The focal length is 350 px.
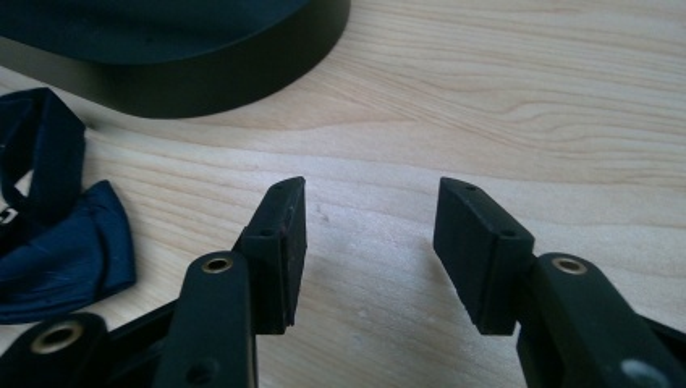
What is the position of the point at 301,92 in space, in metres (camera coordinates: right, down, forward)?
(-0.018, -0.045, 0.155)

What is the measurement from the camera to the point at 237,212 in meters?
0.127

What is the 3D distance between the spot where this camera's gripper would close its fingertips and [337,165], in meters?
0.030

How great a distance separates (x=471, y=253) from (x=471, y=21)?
0.462 feet

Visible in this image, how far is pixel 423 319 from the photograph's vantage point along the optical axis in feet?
0.344

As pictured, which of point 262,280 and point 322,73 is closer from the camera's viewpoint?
point 262,280

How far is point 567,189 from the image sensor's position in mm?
123

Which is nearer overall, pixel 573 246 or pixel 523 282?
pixel 523 282

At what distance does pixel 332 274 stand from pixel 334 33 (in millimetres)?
113

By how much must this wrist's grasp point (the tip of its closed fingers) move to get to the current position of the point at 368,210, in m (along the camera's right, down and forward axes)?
(0.000, 0.000, 0.012)

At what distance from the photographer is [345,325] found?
10.5cm

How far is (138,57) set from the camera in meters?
0.174

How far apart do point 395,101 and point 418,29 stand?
0.161 ft

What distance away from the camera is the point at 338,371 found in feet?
0.326

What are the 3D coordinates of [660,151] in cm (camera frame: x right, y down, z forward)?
(11.7, -1.6, 12.8)

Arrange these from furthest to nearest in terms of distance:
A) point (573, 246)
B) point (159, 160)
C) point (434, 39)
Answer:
1. point (434, 39)
2. point (159, 160)
3. point (573, 246)

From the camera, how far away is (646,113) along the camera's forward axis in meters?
0.137

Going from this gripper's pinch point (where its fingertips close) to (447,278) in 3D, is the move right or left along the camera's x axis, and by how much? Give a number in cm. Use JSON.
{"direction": "right", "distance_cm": 2.4}

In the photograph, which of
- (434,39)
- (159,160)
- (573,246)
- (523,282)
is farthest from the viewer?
(434,39)

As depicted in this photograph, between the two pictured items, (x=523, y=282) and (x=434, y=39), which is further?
(x=434, y=39)

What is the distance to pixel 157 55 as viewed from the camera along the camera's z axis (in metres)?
0.174

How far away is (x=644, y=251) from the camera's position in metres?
0.110

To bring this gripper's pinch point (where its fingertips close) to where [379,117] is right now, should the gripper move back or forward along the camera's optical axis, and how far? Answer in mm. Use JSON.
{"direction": "forward", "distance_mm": 33}

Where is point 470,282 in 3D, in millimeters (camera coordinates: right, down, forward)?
(29, 20, 79)

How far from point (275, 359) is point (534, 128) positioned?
0.411 ft

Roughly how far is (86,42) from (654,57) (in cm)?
27.3
